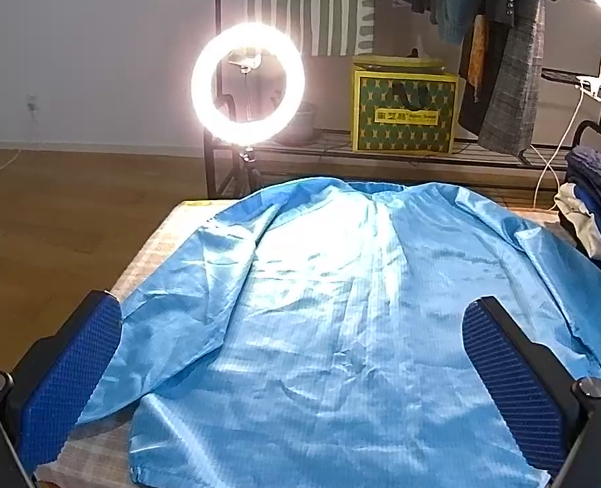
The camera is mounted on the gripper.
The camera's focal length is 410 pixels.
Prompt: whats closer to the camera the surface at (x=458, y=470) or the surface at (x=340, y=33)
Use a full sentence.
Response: Comparing the surface at (x=458, y=470) with the surface at (x=340, y=33), the nearer to the camera is the surface at (x=458, y=470).

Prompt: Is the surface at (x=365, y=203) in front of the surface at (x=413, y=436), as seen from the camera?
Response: No

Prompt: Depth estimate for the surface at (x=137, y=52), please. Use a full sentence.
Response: Looking through the camera, the surface at (x=137, y=52) is about 151.7 centimetres away.

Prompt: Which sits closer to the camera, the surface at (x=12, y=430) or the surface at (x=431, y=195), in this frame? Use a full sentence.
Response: Looking at the surface at (x=12, y=430) and the surface at (x=431, y=195), the camera sits closer to the surface at (x=12, y=430).

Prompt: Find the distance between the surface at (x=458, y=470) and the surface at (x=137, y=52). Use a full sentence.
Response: The direct distance between the surface at (x=458, y=470) and the surface at (x=137, y=52) works out to 177.4 centimetres.

